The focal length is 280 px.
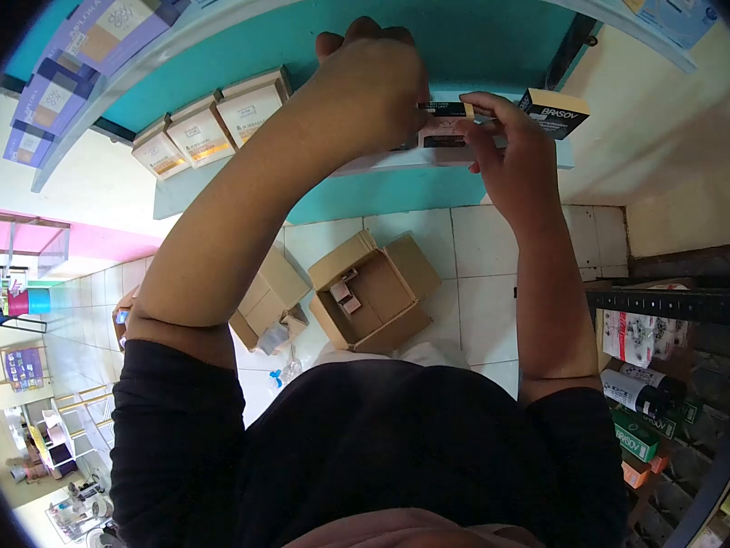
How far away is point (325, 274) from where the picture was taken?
89.5 centimetres

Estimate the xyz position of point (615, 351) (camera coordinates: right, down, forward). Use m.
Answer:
(0.436, 0.132, 0.330)

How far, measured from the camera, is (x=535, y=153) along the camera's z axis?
0.188 metres

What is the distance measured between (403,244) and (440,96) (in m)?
0.597

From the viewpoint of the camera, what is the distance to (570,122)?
0.211 m

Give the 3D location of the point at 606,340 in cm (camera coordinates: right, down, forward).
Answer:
(43.3, 11.7, 35.6)

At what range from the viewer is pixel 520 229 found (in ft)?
0.733

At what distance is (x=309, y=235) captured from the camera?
99.4 cm

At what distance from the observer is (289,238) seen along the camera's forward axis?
1.020 meters

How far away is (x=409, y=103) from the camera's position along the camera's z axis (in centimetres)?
15.6

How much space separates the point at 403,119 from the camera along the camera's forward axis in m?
0.160

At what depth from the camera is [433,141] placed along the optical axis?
0.274 m

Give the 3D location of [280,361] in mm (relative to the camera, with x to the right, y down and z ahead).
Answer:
(-310, 312, 950)

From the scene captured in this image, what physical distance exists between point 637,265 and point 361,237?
114.5 cm
